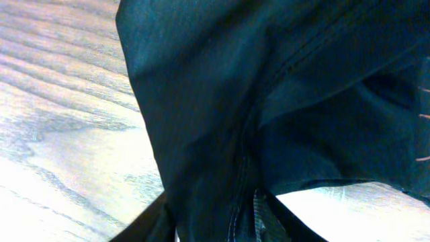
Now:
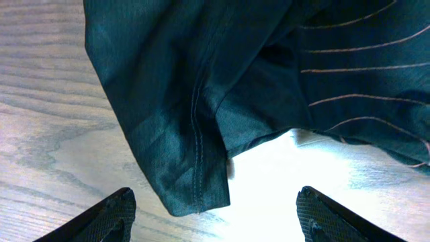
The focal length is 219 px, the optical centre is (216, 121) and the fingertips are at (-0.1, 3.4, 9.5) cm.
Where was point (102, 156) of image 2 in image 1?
[100, 160]
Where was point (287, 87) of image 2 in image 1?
[392, 131]
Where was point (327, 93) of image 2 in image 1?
out of view
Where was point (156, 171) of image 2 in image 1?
[191, 212]
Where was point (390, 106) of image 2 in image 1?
out of view
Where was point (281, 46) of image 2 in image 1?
[398, 79]
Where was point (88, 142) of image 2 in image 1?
[84, 140]
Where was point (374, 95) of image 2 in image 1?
out of view
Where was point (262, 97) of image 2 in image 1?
[351, 135]
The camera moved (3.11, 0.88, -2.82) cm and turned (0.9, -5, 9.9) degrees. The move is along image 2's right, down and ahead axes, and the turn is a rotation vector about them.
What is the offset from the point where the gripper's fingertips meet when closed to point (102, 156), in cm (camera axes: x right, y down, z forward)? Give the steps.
In image 1: (100, 160)
Lens distortion: small
Corrected for the turn = (100, 160) rotated by (-0.9, 5, -9.9) degrees = (131, 179)
Shift in x = 131 - 102 = 29 px
Pixels from centre = 131 - 216 = -85 px
Depth = (focal length × move right - pixels from centre × move ahead) / shift = (219 × 3.11 - (-85) × (-2.82)) / 29 = (681.09 - 239.7) / 29 = 441.39 / 29 = 15.2 cm
Right of the camera = (x - centre x) × depth / focal length = (102 - 216) × 15.2 / 219 = -7.9 cm
Down from the camera = (y - centre y) × depth / focal length = (156 - 121) × 15.2 / 219 = 2.4 cm
Offset = (right, down, depth) - fingertips = (-7.9, 2.4, 15.2) - (-0.1, 3.4, 9.5) = (-7.8, -1.0, 5.7) cm
Would the fingertips close on that exact spot? no
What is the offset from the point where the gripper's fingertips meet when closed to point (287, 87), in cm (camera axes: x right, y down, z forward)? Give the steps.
In image 1: (392, 131)
Lens distortion: small
Corrected for the turn = (392, 131) rotated by (-0.9, 5, -9.9) degrees = (425, 101)
Shift in x = 425 - 287 = 138 px
Pixels from centre = 425 - 216 = 209 px
Depth = (focal length × move right - pixels from centre × move ahead) / shift = (219 × 3.11 - 209 × (-2.82)) / 138 = (681.09 - (-589.38)) / 138 = 1270.47 / 138 = 9.2 cm
Right of the camera = (x - centre x) × depth / focal length = (287 - 216) × 9.2 / 219 = 3.0 cm
Down from the camera = (y - centre y) × depth / focal length = (87 - 121) × 9.2 / 219 = -1.4 cm
Offset = (right, down, depth) - fingertips = (3.0, -1.4, 9.2) - (-0.1, 3.4, 9.5) = (3.1, -4.8, -0.3) cm
Would the fingertips close on that exact spot? no
